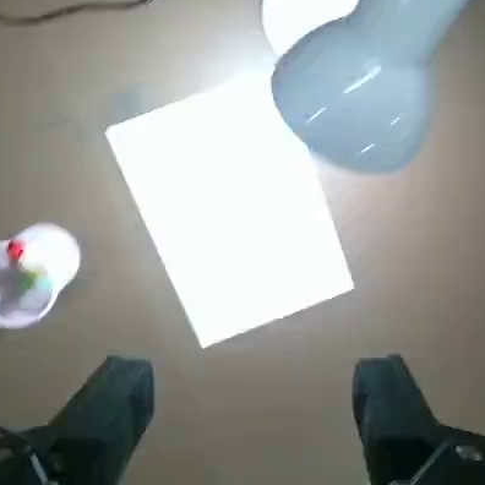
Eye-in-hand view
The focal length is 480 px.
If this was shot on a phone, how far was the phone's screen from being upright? About 76 degrees.
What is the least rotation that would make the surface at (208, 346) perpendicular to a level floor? About 90 degrees.
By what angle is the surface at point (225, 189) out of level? About 0 degrees.
